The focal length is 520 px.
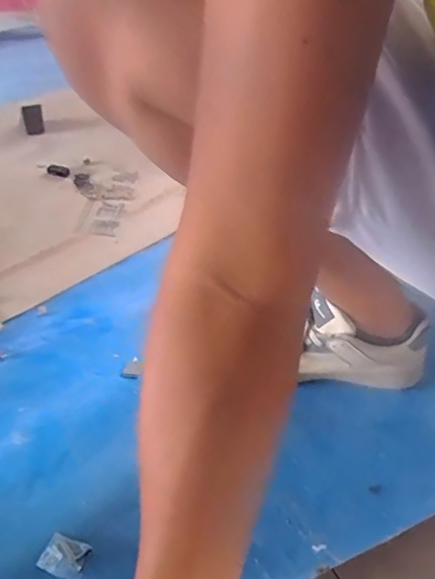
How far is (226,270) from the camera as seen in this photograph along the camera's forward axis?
30.7 centimetres

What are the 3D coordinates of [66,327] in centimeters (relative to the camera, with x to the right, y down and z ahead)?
(-20.3, 5.2, 69.6)

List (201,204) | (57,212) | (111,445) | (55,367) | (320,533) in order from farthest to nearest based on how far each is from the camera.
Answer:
(57,212), (55,367), (111,445), (320,533), (201,204)

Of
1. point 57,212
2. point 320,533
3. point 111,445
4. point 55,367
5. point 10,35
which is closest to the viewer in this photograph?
point 320,533

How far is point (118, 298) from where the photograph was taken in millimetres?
735

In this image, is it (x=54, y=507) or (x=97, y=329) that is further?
(x=97, y=329)

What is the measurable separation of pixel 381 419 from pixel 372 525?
15.1 centimetres

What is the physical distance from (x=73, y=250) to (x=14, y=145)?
0.330m

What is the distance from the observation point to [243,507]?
333 mm

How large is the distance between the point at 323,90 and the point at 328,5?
3.4 cm

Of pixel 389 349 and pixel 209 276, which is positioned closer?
pixel 209 276

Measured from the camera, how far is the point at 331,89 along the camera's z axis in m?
0.254

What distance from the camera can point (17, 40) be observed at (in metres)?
1.365

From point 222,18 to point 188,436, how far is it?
22.6 centimetres

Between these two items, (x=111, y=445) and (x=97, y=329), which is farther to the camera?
(x=97, y=329)

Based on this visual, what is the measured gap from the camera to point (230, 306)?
307 mm

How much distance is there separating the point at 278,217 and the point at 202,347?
0.287 feet

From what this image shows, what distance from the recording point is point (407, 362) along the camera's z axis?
2.002 ft

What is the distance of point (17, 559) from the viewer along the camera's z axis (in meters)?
0.477

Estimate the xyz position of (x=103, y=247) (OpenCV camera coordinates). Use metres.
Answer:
(-0.180, -0.066, 0.821)

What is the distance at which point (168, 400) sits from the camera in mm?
320

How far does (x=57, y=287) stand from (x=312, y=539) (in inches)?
19.04

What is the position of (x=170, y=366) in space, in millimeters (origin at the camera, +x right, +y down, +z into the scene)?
(-29, 47, 318)
